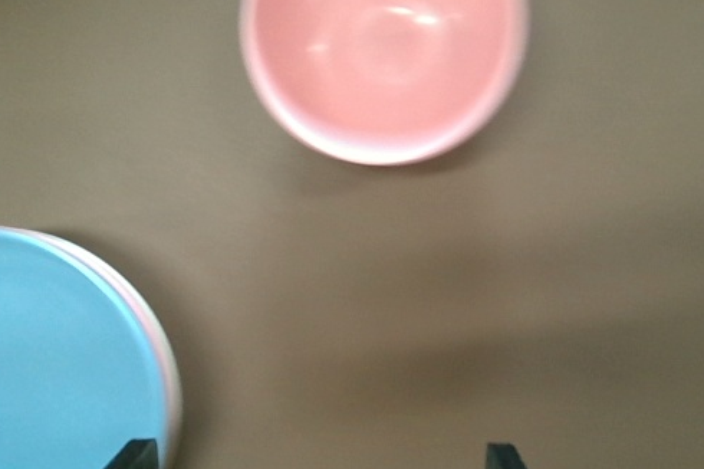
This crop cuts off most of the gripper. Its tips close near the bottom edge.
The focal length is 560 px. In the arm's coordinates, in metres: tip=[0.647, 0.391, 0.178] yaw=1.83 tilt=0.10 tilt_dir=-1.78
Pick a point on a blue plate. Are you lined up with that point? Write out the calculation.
Blue plate: at (33, 366)
Spot straight below the gripper: (369, 330)
Error right in the picture ≈ -0.206 m
Error up in the picture ≈ -0.019 m
Picture right, in the arm's axes = (cos(yaw), sin(yaw)) = (cos(1.83), sin(1.83)) = (-0.256, 0.967)
Picture up, in the arm's axes = (-sin(yaw), cos(yaw)) = (-0.967, -0.256)
Move = error right × picture right + error up × picture up = -0.206 × (-0.256, 0.967) + (-0.019) × (-0.967, -0.256) = (0.071, -0.194) m
Goal = tip + move = (0.647, 0.391) + (0.071, -0.194) = (0.718, 0.197) m
Length of the move = √(0.071² + (-0.194)²) = 0.207 m
Lined up (within 0.02 m)? 0.207 ≥ 0.02, so no
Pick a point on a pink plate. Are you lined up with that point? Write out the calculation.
Pink plate: at (384, 15)
Spot straight below the gripper: (369, 330)
Error right in the picture ≈ 0.012 m
Error up in the picture ≈ 0.184 m
Picture right, in the arm's axes = (cos(yaw), sin(yaw)) = (cos(1.83), sin(1.83)) = (-0.256, 0.967)
Picture up, in the arm's axes = (-sin(yaw), cos(yaw)) = (-0.967, -0.256)
Move = error right × picture right + error up × picture up = 0.012 × (-0.256, 0.967) + 0.184 × (-0.967, -0.256) = (-0.181, -0.036) m
Goal = tip + move = (0.647, 0.391) + (-0.181, -0.036) = (0.466, 0.355) m
Length of the move = √((-0.181)² + (-0.036)²) = 0.185 m
Lined up (within 0.02 m)? 0.185 ≥ 0.02, so no
